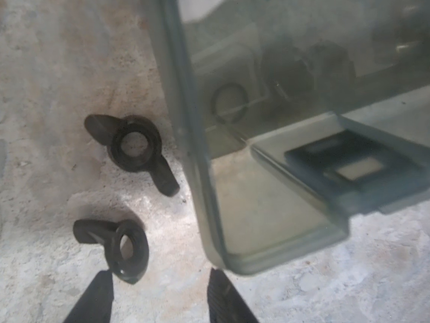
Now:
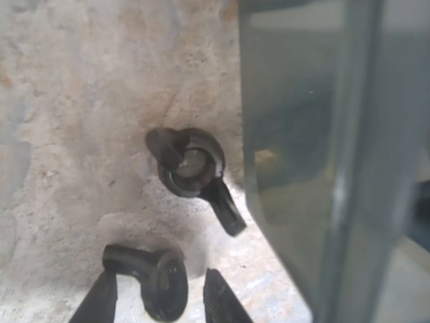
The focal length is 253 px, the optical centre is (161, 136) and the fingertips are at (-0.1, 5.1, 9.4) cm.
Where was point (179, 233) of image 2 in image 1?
[137, 206]
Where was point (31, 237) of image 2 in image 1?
[14, 219]
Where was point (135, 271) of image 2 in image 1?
[100, 239]
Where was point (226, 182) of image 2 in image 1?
[165, 156]
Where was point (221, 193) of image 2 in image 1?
[159, 165]
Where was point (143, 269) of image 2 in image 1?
[106, 236]
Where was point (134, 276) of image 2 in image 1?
[100, 243]
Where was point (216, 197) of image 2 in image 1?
[154, 168]
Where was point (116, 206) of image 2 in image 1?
[81, 187]
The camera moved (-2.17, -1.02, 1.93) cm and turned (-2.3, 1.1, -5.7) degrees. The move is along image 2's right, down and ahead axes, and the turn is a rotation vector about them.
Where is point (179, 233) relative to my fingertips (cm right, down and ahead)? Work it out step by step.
Match in image 1: (137, 206)
Lens distortion: small
With the camera's turn undone = (137, 206) rotated by (2.3, -1.1, 5.7) degrees = (126, 192)
Shift in x = 126 - 179 = -53 px
Pixels from centre = 126 - 161 = -35 px
Depth = (focal length * move right - pixels from centre * move ahead) / shift = (253 * (-2.17) - (-35) * 1.93) / (-53) = (-549.01 - (-67.55)) / (-53) = -481.46 / (-53) = 9.1 cm
Right of the camera ≈ 0.7 cm
Down from the camera ≈ 3.3 cm
Offset = (right, down, depth) - fingertips = (0.7, 3.3, 9.1) - (-0.1, 5.1, 9.4) = (0.8, -1.8, -0.3) cm
Is that point where the fingertips would close? maybe
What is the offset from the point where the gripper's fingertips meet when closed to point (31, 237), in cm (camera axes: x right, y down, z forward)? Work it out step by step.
Match in image 1: (14, 219)
Lens distortion: small
With the camera's turn undone = (14, 219) rotated by (2.3, -1.1, 5.7) degrees = (2, 194)
Shift in y = 194 - 237 = -43 px
Pixels from centre = 194 - 136 = 58 px
Depth = (focal length * move down - pixels from centre * move ahead) / shift = (253 * (-1.02) - 58 * 1.93) / (-43) = (-258.06 - 111.94) / (-43) = -370 / (-43) = 8.6 cm
Right of the camera ≈ -4.4 cm
Down from the camera ≈ 3.2 cm
Offset = (right, down, depth) - fingertips = (-4.4, 3.2, 8.6) - (-0.1, 5.1, 9.4) = (-4.3, -1.9, -0.8) cm
Is that point where the fingertips would close? no
